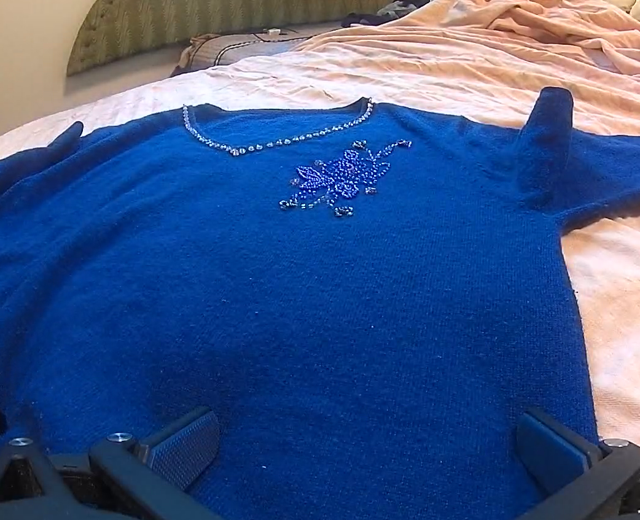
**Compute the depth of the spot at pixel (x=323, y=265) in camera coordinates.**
Its depth is about 8.0in.

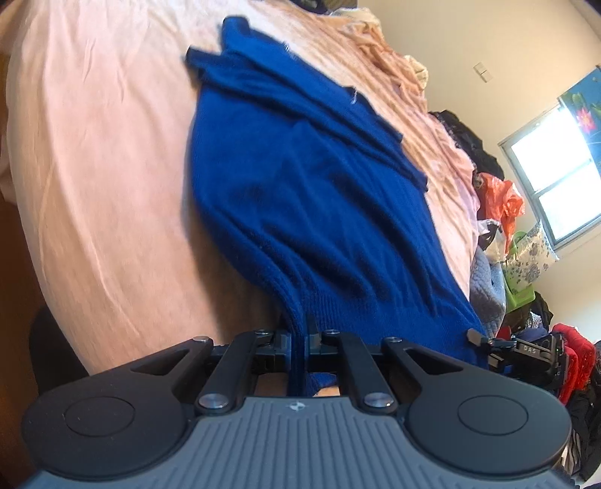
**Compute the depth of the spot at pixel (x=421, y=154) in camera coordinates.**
Its depth is about 25.0in.

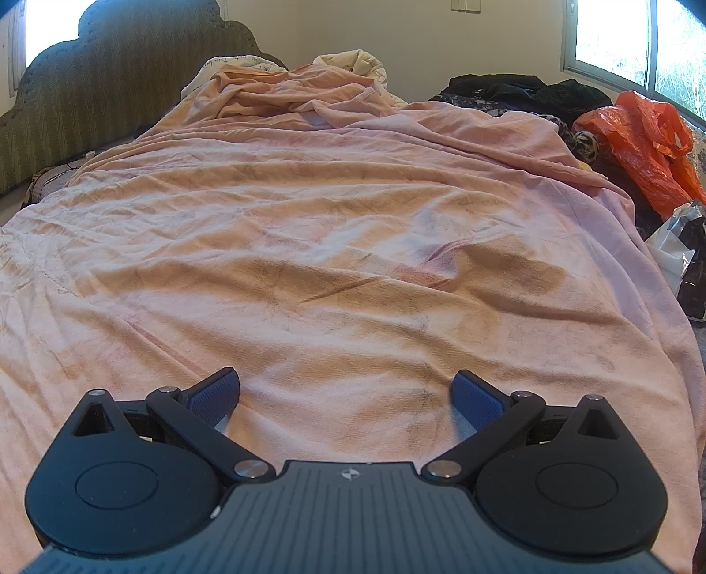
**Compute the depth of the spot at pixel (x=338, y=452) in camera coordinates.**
Its depth is about 4.2in.

